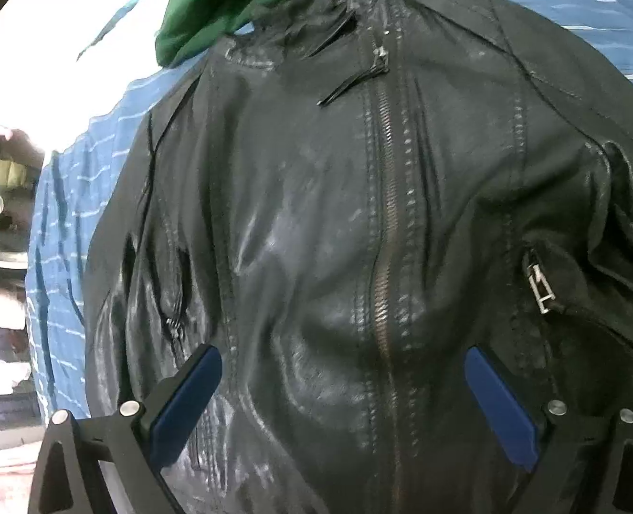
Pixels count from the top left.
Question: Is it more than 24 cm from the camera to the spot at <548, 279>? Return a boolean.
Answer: False

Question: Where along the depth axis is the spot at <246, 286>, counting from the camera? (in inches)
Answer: 7.8 in.

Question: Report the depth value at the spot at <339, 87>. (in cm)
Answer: 19.7 cm, roughly.

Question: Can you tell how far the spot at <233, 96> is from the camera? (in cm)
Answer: 23.6 cm or so.

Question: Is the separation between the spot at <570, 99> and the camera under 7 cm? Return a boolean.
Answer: False

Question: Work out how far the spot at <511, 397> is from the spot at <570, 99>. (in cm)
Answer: ~18.8 cm

